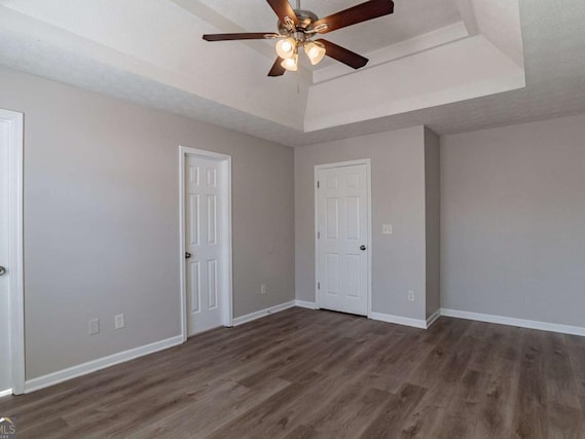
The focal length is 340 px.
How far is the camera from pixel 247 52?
10.5 feet

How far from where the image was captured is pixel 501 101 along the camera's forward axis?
11.1 ft

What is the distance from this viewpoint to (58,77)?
263 centimetres

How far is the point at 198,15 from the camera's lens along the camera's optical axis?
105 inches

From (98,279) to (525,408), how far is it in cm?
351

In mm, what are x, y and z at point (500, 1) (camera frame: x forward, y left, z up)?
(2134, -1283, 1351)

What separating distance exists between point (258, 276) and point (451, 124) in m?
3.12

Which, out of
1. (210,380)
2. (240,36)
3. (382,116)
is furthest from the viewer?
(382,116)

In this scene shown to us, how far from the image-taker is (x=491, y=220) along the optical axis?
438cm

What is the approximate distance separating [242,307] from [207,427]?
221cm

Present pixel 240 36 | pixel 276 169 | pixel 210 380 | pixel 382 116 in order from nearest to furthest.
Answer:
pixel 240 36
pixel 210 380
pixel 382 116
pixel 276 169

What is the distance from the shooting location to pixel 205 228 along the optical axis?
402 centimetres

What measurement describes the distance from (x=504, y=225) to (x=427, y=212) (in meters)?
0.99

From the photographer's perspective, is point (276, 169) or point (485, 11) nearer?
point (485, 11)

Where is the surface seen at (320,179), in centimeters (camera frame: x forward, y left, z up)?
(506, -41, 60)

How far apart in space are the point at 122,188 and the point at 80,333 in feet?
4.38

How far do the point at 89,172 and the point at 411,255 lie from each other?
3648 millimetres

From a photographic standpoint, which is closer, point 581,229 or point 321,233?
point 581,229

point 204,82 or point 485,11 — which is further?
point 204,82

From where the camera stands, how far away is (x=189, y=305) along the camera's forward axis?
3835 mm

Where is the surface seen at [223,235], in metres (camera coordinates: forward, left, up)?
(4.21, 0.88, -0.21)

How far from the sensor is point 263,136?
14.9ft

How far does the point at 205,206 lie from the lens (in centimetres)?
402
